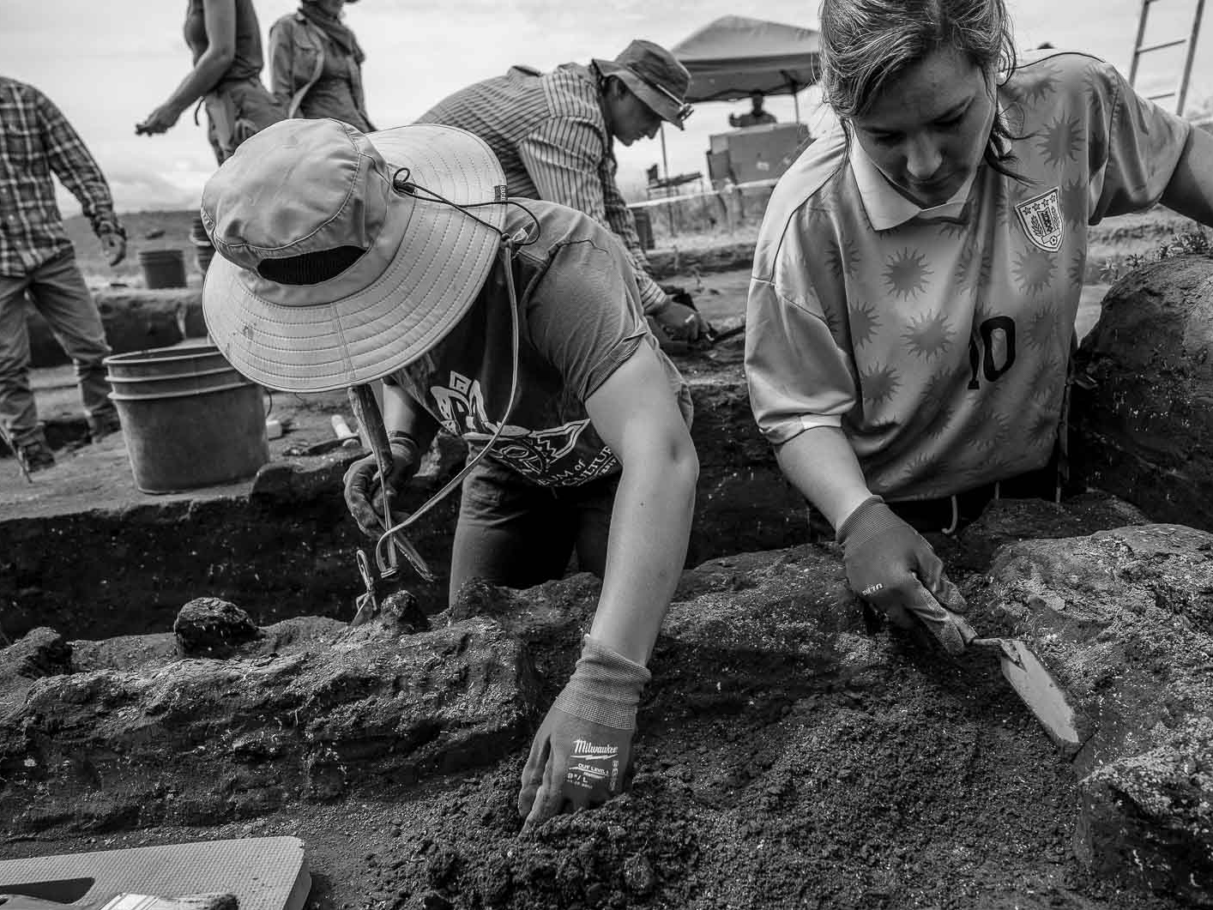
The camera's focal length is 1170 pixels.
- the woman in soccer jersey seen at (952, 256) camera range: 1.27m
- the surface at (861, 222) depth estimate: 1.27m
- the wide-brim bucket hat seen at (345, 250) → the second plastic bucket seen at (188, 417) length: 1.42m
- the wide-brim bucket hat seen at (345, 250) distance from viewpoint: 1.08m
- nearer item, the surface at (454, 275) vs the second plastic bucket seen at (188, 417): the surface at (454, 275)
